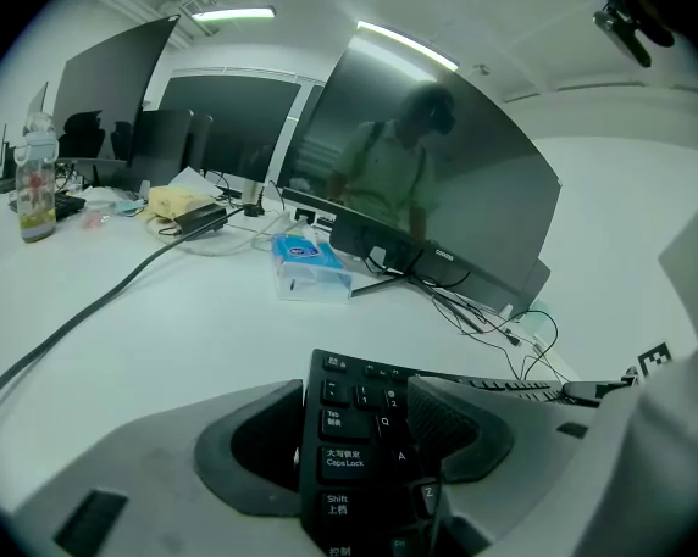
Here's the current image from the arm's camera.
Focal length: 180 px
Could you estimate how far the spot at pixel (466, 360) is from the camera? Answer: About 241 millimetres
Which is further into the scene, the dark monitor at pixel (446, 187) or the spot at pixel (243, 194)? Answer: The spot at pixel (243, 194)
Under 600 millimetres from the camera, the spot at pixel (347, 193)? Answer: Yes
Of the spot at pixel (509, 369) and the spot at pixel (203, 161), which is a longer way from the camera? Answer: The spot at pixel (203, 161)
